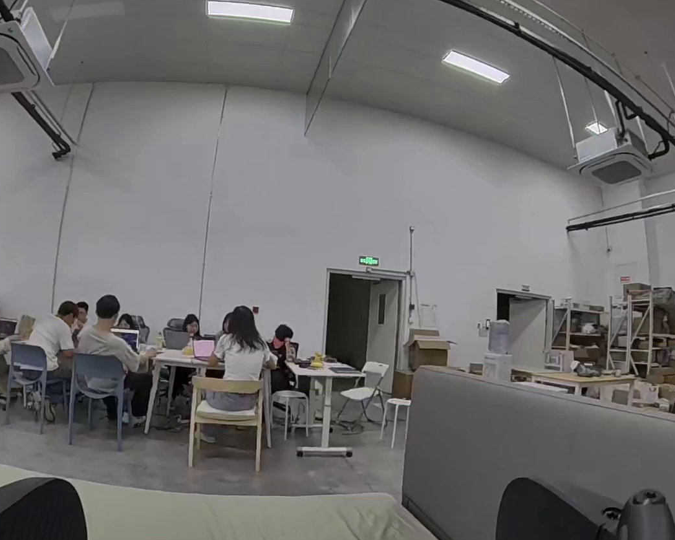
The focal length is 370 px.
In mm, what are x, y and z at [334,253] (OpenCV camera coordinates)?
(-47, -296, 6465)

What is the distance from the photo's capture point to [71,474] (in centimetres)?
176.5

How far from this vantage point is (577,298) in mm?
8332

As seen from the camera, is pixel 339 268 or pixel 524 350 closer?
pixel 339 268

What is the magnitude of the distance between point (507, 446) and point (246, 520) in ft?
2.620

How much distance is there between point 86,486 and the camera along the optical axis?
36.40 inches

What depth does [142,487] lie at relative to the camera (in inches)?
73.39

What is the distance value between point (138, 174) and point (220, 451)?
16.180 feet

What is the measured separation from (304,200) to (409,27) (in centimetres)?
342.0

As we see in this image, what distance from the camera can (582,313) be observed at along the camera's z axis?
8.185m

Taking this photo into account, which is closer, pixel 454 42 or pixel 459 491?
pixel 459 491

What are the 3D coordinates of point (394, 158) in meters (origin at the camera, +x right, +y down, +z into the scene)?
(1.160, -2.208, 7.133)

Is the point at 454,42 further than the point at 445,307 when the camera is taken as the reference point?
No

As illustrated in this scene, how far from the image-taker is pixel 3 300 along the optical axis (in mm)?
4563

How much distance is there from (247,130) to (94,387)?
5.219 metres

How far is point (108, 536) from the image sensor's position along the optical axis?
0.684m

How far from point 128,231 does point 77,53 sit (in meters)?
3.476

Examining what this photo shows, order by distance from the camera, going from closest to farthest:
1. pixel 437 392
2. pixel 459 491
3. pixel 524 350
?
1. pixel 459 491
2. pixel 437 392
3. pixel 524 350

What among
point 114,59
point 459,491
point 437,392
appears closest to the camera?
point 459,491

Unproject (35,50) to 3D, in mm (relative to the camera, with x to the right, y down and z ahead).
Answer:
(-2625, -2146, 2215)

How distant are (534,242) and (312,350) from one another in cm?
585.2

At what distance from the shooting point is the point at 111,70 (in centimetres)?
534.6

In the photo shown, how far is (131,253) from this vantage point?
212.84 inches
